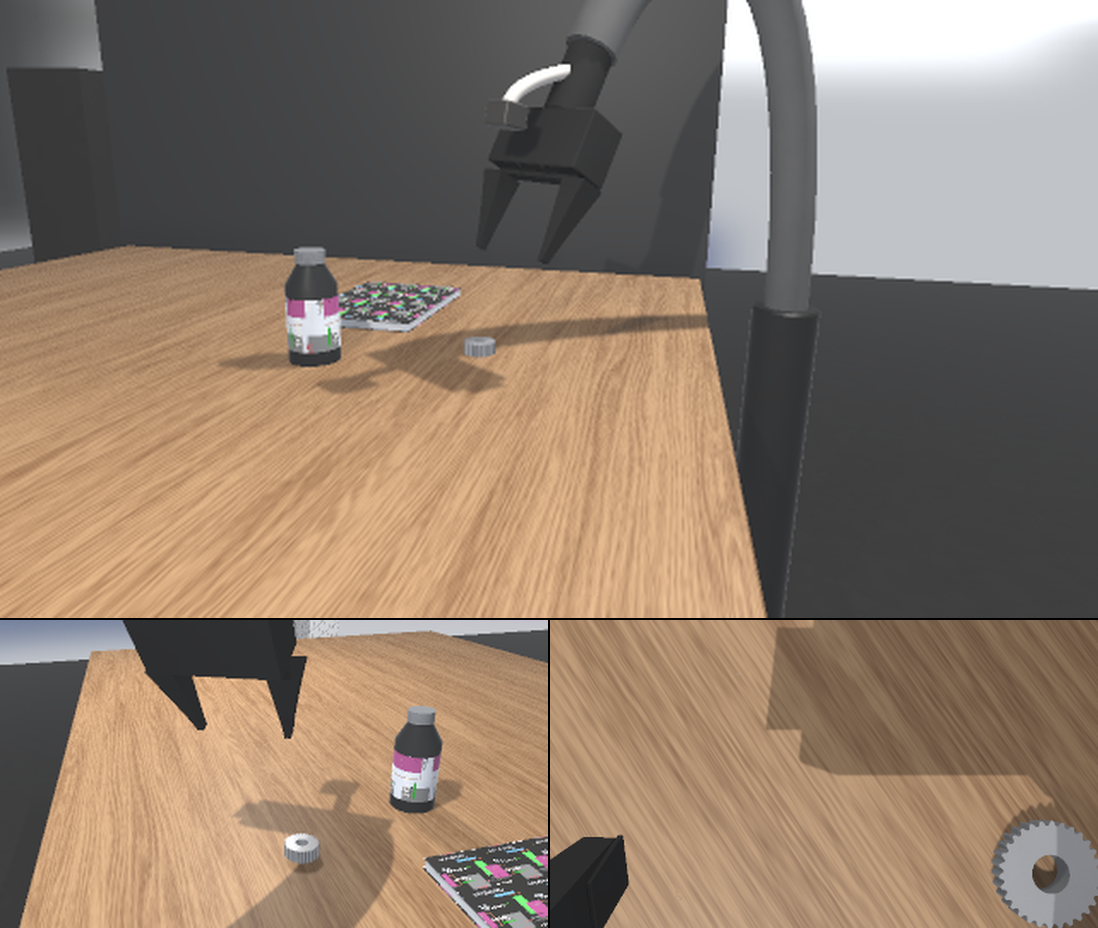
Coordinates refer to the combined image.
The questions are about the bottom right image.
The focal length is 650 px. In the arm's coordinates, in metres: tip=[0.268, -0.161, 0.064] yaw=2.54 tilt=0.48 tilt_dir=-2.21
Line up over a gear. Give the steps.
Gear: pixel (1066, 884)
Going straight down, the gripper lands at: (860, 826)
Offset right in the image ~ 0.071 m
Offset up in the image ~ -0.018 m
Image right, in the arm's axes = (cos(yaw), sin(yaw)) = (cos(2.54), sin(2.54)) = (-0.824, 0.566)
Image up, in the arm's axes = (-sin(yaw), cos(yaw)) = (-0.566, -0.824)
Move = offset right * image right + offset up * image up = 0.071 * (-0.824, 0.566) + (-0.018) * (-0.566, -0.824) = (-0.048, 0.055) m
Target = tip + move = (0.268, -0.161) + (-0.048, 0.055) = (0.220, -0.106) m
Distance to move = sqrt((-0.048)**2 + 0.055**2) = 0.073 m
Lined up to begin with (within 0.02 m)? 0.073 >= 0.02, so no
